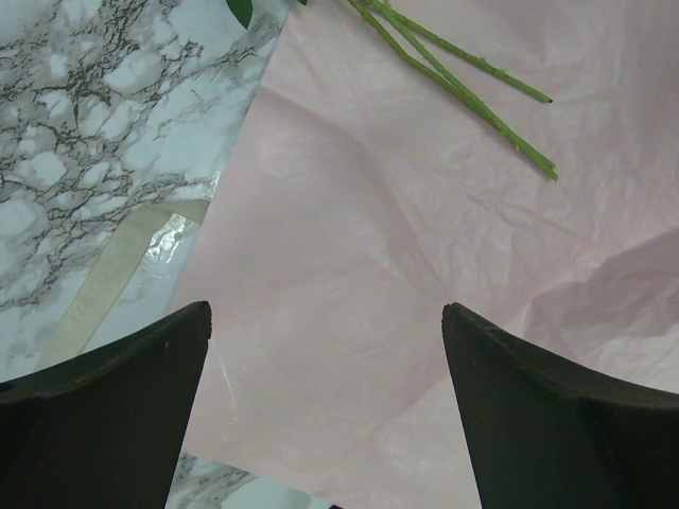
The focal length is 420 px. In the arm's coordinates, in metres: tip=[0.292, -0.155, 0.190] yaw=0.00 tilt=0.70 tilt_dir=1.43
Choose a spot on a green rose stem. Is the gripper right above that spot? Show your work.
Green rose stem: at (447, 80)
Going straight down, the gripper lands at: (307, 244)
Gap right in the picture: about 0.103 m
Gap up in the picture: about 0.119 m
Picture right, in the arm's axes = (cos(yaw), sin(yaw)) = (cos(0.00), sin(0.00)) = (1.000, 0.000)
Picture up, in the arm's axes = (-sin(yaw), cos(yaw)) = (0.000, 1.000)
Move = gap right * picture right + gap up * picture up = 0.103 * (1.000, 0.000) + 0.119 * (0.000, 1.000) = (0.103, 0.119) m
Target = tip + move = (0.292, -0.155) + (0.103, 0.119) = (0.395, -0.036) m
Distance to move = sqrt(0.103^2 + 0.119^2) = 0.157 m
Lined up (within 0.02 m)? 0.157 >= 0.02, so no
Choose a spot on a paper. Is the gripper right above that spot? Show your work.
Paper: at (371, 207)
Going straight down, the gripper lands at: (307, 244)
Gap right in the picture: about 0.049 m
Gap up in the picture: about 0.027 m
Picture right, in the arm's axes = (cos(yaw), sin(yaw)) = (cos(0.00), sin(0.00)) = (1.000, 0.000)
Picture up, in the arm's axes = (-sin(yaw), cos(yaw)) = (0.000, 1.000)
Move = gap right * picture right + gap up * picture up = 0.049 * (1.000, 0.000) + 0.027 * (0.000, 1.000) = (0.049, 0.027) m
Target = tip + move = (0.292, -0.155) + (0.049, 0.027) = (0.341, -0.128) m
Distance to move = sqrt(0.049^2 + 0.027^2) = 0.056 m
Lined up (within 0.02 m)? 0.056 >= 0.02, so no
